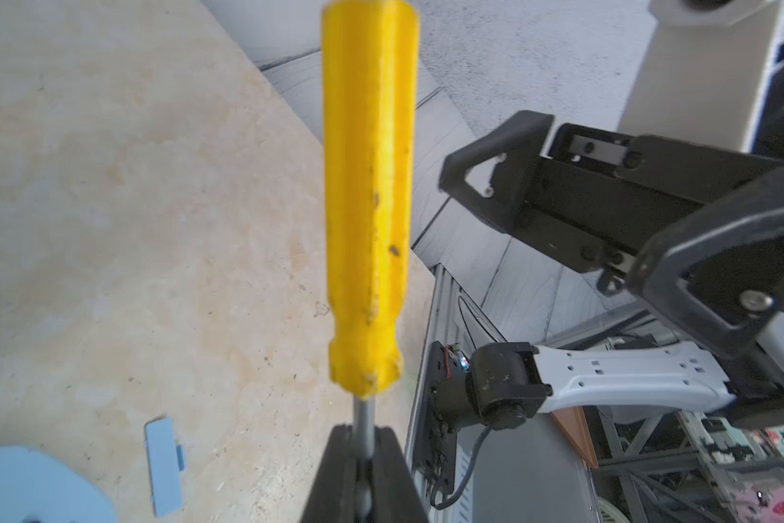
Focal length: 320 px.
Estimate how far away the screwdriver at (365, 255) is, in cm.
6.3
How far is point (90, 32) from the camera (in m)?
0.359
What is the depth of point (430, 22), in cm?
52.1
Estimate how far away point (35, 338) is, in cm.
21.5
